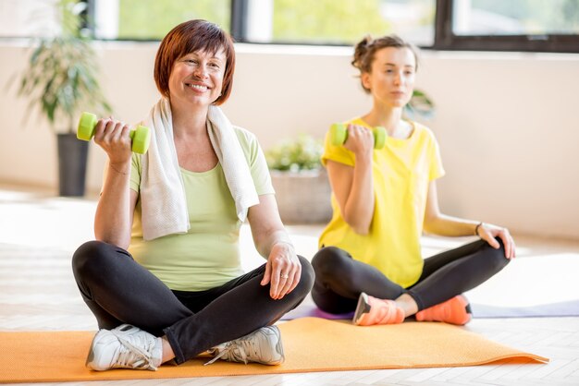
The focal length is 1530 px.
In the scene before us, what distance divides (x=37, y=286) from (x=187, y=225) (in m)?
1.59

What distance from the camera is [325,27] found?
9.78 meters

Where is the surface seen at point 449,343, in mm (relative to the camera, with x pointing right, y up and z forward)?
(404, -383, 3883)

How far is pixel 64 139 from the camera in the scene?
9.28 m

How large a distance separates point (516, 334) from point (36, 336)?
1.30 m

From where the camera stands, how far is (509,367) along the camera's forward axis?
141 inches

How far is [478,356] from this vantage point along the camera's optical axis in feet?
12.0

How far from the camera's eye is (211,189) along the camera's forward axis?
11.9ft

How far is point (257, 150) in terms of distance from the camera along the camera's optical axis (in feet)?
12.4

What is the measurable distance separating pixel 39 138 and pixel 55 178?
32 cm

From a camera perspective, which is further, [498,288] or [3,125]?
[3,125]

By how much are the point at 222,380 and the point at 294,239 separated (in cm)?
361

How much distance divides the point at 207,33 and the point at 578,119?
14.5 feet

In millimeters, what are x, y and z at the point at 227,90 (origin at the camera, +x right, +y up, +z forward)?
(-149, 247, 3668)

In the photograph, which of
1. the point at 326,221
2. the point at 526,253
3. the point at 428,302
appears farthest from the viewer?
the point at 326,221

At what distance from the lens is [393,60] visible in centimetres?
452

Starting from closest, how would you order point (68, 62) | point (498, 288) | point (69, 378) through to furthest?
point (69, 378)
point (498, 288)
point (68, 62)

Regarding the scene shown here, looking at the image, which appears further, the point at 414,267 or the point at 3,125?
the point at 3,125

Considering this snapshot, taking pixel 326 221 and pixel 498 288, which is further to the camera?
pixel 326 221

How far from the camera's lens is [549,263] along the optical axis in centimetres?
630

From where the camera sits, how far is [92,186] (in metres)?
9.90

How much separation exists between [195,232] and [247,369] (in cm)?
37

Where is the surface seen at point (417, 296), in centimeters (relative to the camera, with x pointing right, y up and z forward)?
(36, -29, 434)
